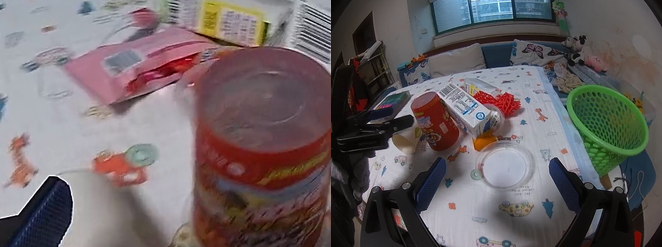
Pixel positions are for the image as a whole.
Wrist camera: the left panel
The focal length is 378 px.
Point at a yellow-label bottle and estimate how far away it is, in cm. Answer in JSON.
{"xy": [220, 11], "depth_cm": 31.7}
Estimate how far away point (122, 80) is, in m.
0.28
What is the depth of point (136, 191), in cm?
23.5
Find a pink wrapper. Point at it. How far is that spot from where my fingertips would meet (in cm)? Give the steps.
Where the fingertips would meet: pixel (217, 173), depth ≈ 13.1 cm
Pink wrapper: pixel (141, 69), depth ≈ 28.6 cm
Ahead = object depth − fingertip depth = 28.6 − 13.1 = 15.5 cm
Right of the fingertips ≈ -5.9 cm
Down from the fingertips ≈ -3.9 cm
Total distance = √(ahead² + right² + down²) = √(15.5² + (-5.9)² + (-3.9)²) = 17.0 cm
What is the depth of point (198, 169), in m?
0.15
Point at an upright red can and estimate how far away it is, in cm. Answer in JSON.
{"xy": [266, 166], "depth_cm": 12.6}
